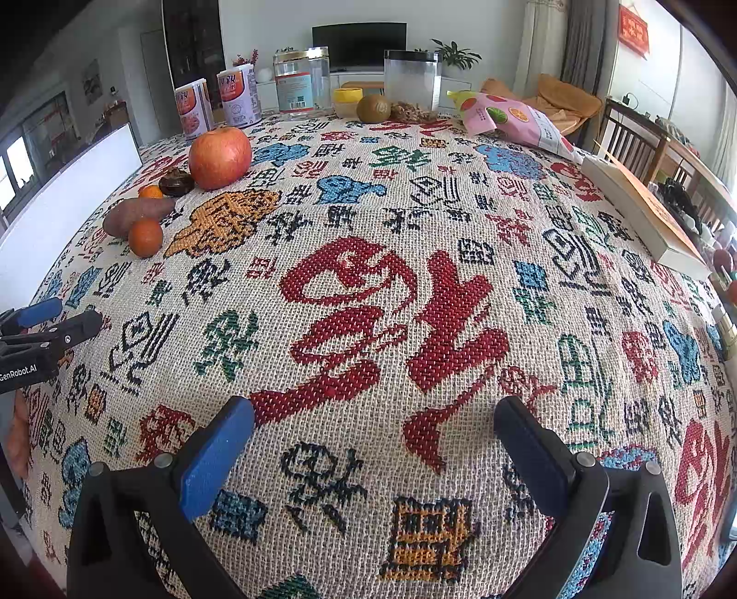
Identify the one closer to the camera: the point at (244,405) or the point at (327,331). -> The point at (244,405)
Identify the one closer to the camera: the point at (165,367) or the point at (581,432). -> The point at (581,432)
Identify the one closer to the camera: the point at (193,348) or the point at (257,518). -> The point at (257,518)
